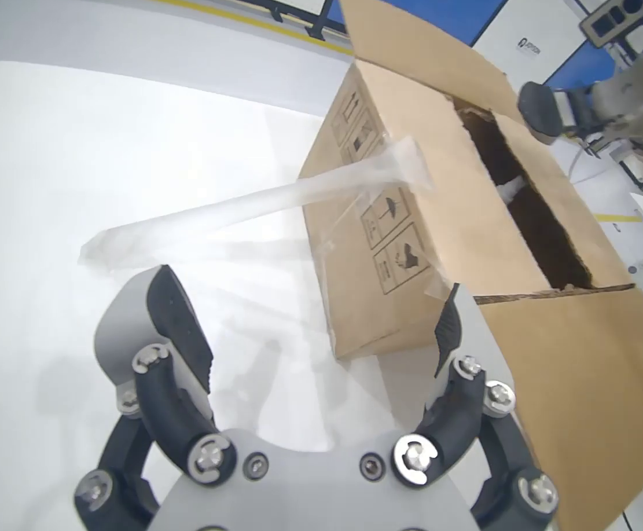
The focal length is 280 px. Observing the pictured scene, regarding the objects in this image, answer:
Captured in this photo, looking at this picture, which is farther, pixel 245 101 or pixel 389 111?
pixel 245 101

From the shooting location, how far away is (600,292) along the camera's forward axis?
0.219 metres

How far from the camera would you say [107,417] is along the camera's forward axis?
0.607ft

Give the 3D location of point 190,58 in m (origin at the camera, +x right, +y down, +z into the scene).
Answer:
(-0.651, -1.028, 1.329)

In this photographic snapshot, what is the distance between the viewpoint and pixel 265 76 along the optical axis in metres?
1.517

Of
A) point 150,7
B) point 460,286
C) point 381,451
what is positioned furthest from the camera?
point 150,7

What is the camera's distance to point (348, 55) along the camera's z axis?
2.090 meters

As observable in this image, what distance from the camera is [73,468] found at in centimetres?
16.4

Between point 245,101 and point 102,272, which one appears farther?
point 245,101

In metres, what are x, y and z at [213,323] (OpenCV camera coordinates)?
(-0.097, 0.053, 0.246)

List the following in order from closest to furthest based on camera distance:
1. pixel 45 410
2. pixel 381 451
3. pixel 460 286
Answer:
pixel 381 451 < pixel 460 286 < pixel 45 410

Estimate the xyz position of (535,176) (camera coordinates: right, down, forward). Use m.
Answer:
(0.227, -0.095, 0.291)

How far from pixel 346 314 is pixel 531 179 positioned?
0.239 metres

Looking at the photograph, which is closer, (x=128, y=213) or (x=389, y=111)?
(x=389, y=111)

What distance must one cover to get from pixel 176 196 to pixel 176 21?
71.47 inches

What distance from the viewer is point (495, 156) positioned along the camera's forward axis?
335 mm

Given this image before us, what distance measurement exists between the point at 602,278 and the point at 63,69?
627mm

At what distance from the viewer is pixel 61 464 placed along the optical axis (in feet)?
0.534

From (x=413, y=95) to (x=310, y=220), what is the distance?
15.9 cm

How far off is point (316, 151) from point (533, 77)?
3975mm

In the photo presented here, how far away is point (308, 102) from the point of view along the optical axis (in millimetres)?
1572

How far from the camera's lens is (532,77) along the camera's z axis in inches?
114.02

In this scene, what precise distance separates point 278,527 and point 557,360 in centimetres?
17.7
